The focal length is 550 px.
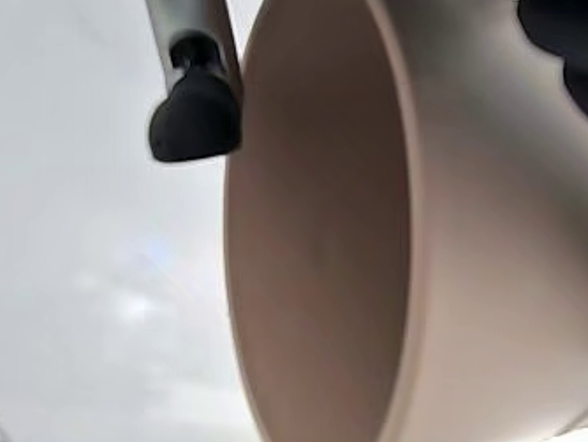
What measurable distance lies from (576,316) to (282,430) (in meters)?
0.078

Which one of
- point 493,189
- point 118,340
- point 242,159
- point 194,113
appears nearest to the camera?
point 493,189

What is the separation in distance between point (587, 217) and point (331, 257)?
95 mm

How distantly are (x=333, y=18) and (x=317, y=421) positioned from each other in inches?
3.81

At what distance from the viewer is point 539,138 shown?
80 mm

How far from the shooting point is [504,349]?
0.259 feet

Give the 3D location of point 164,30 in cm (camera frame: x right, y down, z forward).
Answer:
(-2.7, -4.1, 12.1)

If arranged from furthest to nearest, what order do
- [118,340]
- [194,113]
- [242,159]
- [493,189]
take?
[118,340] → [242,159] → [194,113] → [493,189]

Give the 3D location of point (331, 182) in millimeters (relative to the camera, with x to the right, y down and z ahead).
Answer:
(11, -12, 167)

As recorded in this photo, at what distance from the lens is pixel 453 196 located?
73mm

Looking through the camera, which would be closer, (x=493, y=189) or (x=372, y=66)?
(x=493, y=189)

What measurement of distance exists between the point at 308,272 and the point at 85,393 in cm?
67.7

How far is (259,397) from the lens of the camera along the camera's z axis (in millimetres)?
146

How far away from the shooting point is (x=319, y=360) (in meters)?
0.153

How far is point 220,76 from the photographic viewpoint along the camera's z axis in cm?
12.6

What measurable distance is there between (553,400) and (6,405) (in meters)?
0.763

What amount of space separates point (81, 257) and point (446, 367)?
2.510ft

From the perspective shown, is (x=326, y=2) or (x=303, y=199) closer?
(x=326, y=2)

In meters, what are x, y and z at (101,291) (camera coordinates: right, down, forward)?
(-0.253, 0.094, 0.782)

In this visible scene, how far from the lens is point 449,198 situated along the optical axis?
72 millimetres

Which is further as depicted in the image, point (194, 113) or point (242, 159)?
point (242, 159)

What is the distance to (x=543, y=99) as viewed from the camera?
0.271 feet

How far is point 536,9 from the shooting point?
63 mm
